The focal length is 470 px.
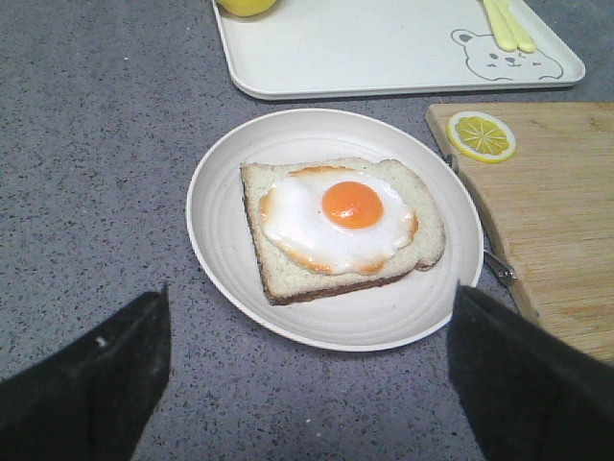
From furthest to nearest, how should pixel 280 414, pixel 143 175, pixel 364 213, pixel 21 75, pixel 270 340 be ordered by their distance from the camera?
pixel 21 75, pixel 143 175, pixel 364 213, pixel 270 340, pixel 280 414

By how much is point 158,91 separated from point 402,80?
233mm

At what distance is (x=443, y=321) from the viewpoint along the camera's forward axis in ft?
0.90

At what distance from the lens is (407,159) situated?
0.36 m

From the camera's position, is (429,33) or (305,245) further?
(429,33)

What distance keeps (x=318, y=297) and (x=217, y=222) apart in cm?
8.5

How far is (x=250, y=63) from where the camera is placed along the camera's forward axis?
43.9cm

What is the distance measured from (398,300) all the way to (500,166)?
154mm

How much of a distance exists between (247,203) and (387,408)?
5.98 inches

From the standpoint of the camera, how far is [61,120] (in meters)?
0.36

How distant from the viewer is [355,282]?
0.956ft

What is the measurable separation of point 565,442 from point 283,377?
210 mm

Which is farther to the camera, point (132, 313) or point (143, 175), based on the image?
point (143, 175)

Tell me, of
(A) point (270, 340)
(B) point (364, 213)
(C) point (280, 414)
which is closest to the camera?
(C) point (280, 414)

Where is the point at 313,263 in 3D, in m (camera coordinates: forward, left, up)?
(0.290, -0.003, -0.034)

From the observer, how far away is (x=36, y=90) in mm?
377

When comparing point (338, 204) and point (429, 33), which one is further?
point (429, 33)

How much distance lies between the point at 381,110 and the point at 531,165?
0.446 feet

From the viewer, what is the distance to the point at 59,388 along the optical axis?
68 mm

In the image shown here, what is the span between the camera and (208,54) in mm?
440

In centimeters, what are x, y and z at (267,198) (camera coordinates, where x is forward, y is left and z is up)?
(31.1, 2.7, 0.7)

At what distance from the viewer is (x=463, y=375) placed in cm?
9.6

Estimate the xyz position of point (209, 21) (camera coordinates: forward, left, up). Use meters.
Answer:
(0.474, 0.098, 0.188)
